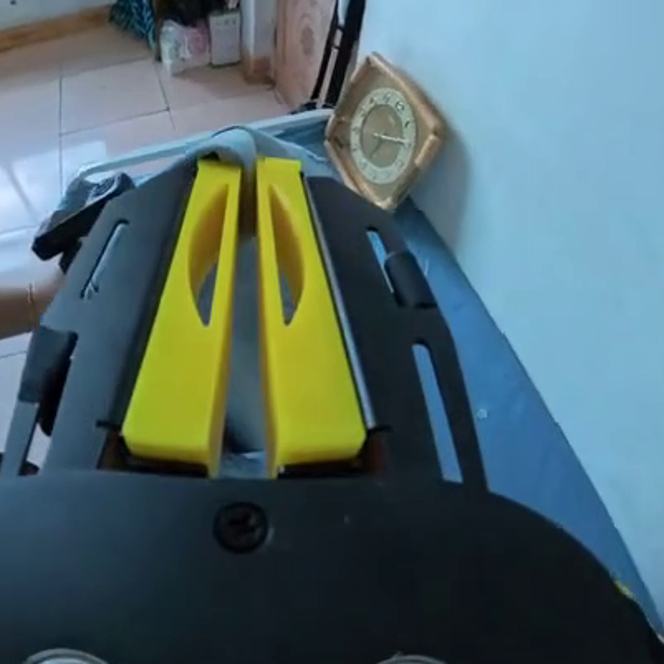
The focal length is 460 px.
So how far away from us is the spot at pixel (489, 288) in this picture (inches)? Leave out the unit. 47.8
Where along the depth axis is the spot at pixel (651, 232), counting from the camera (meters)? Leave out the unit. 0.742
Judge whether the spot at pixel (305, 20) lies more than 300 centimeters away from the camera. no
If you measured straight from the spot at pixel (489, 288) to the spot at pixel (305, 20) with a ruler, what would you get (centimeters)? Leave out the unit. 144.6
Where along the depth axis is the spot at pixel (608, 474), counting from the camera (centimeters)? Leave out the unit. 102.5
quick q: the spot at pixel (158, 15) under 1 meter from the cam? no
